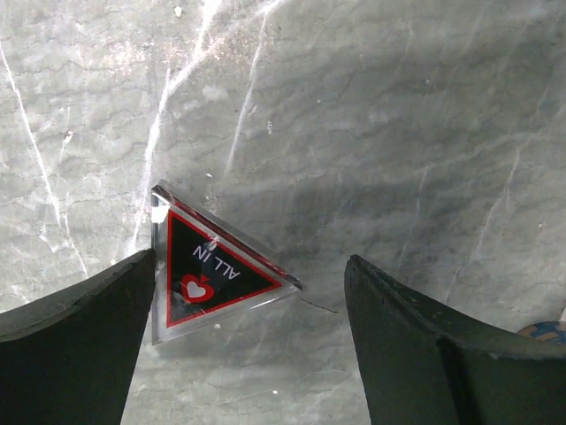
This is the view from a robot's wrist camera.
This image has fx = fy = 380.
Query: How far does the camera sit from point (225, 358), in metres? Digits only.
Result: 0.174
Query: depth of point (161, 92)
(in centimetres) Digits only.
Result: 13.7
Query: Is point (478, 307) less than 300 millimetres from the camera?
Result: yes
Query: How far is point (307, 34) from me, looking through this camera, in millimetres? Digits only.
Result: 132
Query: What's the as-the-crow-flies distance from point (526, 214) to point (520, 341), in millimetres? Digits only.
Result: 99
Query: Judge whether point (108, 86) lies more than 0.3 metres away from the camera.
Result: no
